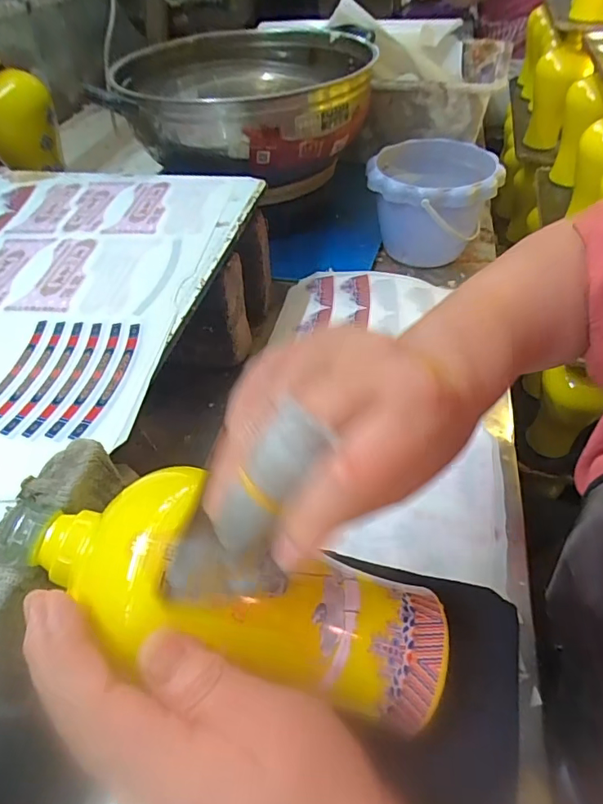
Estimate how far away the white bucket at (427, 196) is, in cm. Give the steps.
Opposite edges: (366, 179), (505, 179)
True size ~ 18.2 cm
Size in the image = 505 - 366 = 139 px
Focal length ~ 490 px
Distance from the camera = focal length * true size / size in the image = 490 * 18.2 / 139 = 64.2 cm
